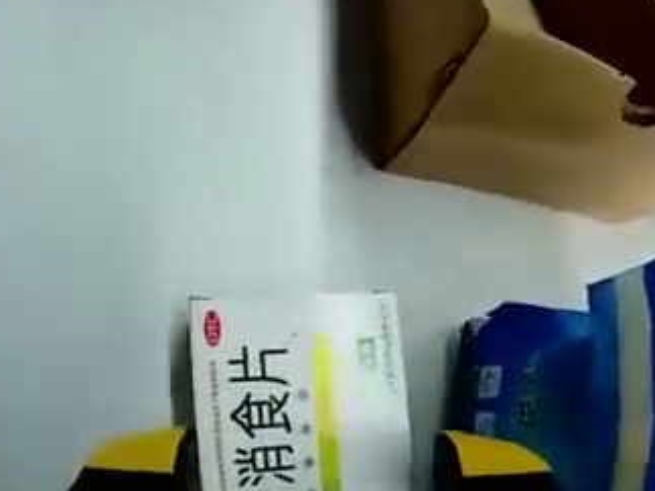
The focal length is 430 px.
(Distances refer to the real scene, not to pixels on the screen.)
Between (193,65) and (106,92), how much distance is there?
0.043m

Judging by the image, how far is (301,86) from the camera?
191 millimetres

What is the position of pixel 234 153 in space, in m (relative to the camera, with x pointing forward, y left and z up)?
(0.171, 0.038, 0.038)

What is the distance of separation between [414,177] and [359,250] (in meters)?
0.045

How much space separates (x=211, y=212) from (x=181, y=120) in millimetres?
45

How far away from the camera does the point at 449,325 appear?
0.168 m

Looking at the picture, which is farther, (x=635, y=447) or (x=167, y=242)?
(x=167, y=242)

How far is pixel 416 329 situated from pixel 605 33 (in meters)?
0.233

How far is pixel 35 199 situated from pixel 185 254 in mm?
70

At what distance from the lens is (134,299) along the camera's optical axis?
14.3 centimetres

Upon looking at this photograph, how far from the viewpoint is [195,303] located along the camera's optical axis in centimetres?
11.9

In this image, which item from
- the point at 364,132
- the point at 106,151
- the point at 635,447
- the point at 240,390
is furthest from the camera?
the point at 364,132

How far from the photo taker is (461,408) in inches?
6.04

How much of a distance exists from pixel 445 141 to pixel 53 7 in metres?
0.219

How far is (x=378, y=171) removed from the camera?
184 mm

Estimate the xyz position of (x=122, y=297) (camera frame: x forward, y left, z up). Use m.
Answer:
(0.142, 0.074, -0.019)

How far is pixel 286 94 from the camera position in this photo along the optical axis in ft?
0.614

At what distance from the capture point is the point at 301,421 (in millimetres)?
115

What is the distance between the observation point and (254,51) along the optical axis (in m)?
0.192

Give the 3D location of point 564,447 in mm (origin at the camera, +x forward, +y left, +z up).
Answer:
(96, -67, -55)

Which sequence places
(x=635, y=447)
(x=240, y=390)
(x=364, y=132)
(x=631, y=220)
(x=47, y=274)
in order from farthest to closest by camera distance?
(x=631, y=220), (x=364, y=132), (x=47, y=274), (x=240, y=390), (x=635, y=447)

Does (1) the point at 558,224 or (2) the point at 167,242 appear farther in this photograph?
(1) the point at 558,224

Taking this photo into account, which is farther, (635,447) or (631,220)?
(631,220)
